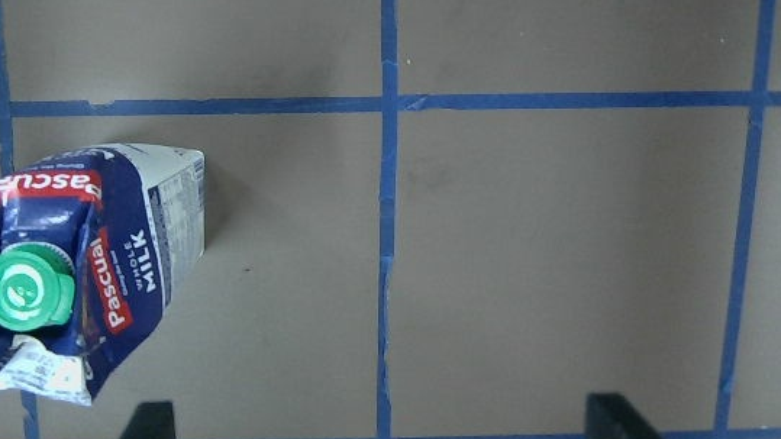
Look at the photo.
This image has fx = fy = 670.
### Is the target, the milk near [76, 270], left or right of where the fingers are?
left

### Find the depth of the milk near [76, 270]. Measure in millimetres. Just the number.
256

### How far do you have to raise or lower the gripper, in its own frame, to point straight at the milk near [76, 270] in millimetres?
up 9

